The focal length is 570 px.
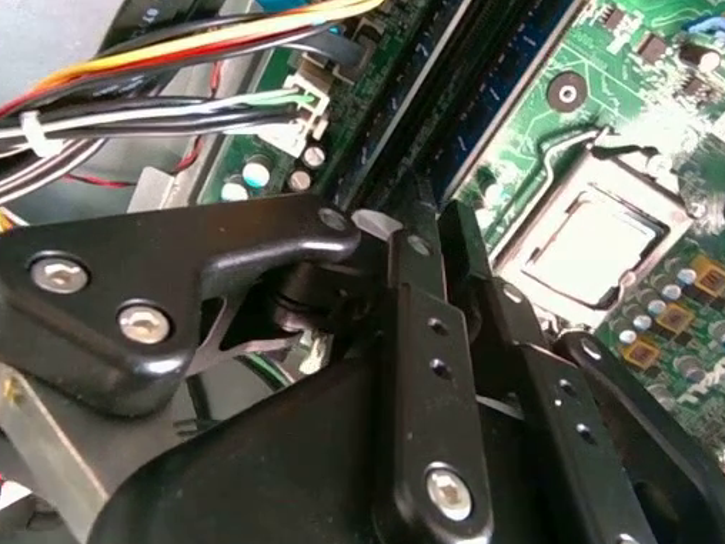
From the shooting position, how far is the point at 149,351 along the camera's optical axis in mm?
71

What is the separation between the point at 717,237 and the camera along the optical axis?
0.19 m

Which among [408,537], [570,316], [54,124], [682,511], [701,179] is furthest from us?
[570,316]

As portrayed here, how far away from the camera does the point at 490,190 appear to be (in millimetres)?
177

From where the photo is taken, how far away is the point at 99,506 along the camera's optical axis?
0.214 ft

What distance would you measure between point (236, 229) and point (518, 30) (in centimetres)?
9.2

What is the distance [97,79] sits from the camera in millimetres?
114

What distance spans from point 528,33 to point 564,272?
0.273 feet

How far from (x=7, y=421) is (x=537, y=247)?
153 millimetres

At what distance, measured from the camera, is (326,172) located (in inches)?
6.59

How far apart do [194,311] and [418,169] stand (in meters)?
0.10

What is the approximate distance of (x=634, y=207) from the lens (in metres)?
0.18

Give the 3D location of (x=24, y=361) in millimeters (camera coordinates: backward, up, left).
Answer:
(-72, -11, 42)

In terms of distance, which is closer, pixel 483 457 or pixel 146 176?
pixel 483 457

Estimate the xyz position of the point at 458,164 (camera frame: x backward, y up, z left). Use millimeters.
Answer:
(-150, 29, -26)

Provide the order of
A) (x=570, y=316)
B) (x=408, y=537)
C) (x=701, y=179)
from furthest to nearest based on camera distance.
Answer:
(x=570, y=316)
(x=701, y=179)
(x=408, y=537)

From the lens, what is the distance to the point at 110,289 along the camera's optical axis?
0.08m

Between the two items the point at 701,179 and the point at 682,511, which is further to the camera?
the point at 701,179

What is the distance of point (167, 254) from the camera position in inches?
3.41

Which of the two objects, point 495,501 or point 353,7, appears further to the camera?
point 353,7

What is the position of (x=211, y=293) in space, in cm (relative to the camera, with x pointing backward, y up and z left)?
(-9.1, -0.3, 2.4)

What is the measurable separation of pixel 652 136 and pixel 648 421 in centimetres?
10.2

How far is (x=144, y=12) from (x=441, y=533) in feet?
0.34
